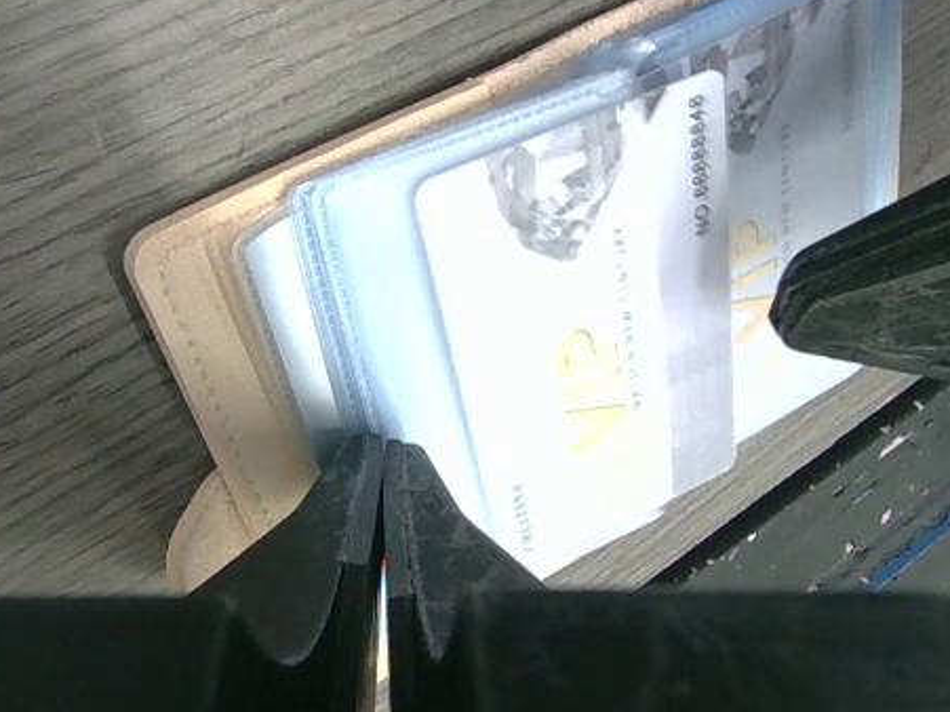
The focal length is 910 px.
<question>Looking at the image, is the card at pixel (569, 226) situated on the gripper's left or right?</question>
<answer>Right, I think.</answer>
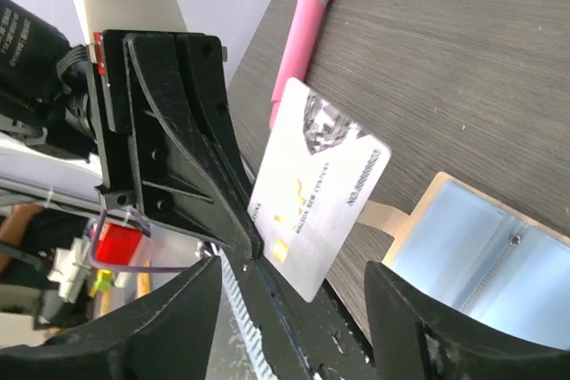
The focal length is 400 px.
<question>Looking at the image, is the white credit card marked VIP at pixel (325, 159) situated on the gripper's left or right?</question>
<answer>Right, I think.</answer>
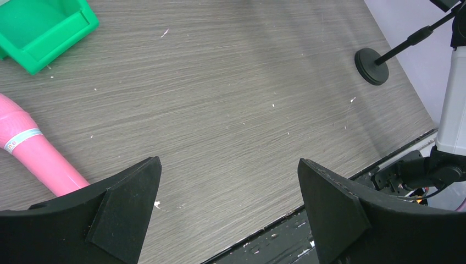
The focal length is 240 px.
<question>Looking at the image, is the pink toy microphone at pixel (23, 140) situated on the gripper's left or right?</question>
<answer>Left, I think.</answer>
